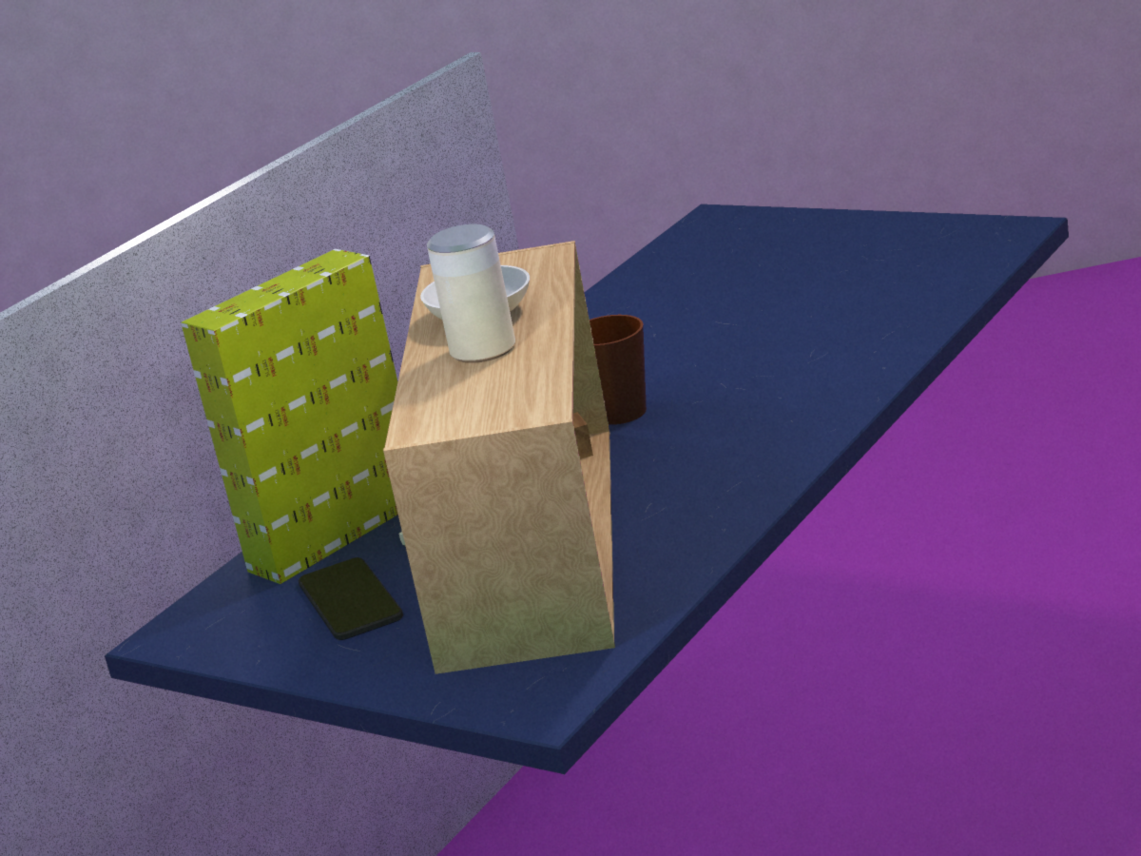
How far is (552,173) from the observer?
4740 millimetres

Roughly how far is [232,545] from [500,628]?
925 millimetres

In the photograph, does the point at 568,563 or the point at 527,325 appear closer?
the point at 568,563

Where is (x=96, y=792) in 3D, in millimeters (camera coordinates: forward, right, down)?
(2659, -594, 457)

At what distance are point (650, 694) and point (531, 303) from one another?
1.54 meters

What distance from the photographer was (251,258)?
9.223ft

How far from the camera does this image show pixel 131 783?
2710 mm

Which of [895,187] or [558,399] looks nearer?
[558,399]

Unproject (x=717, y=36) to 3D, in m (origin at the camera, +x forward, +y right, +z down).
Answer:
(4.651, 0.322, -0.858)

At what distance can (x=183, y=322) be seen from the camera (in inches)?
84.56

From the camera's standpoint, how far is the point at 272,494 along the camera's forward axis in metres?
2.20

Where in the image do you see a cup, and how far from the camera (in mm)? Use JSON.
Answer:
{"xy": [621, 365], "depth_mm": 2412}

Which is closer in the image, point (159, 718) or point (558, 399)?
point (558, 399)

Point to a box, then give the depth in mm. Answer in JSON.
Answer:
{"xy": [299, 410], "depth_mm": 2209}

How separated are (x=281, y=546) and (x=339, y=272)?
29.3 cm

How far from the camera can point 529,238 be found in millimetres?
4795

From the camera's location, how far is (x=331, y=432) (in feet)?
7.37

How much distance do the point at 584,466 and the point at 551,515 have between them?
16.32 inches

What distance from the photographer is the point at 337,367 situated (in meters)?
2.23
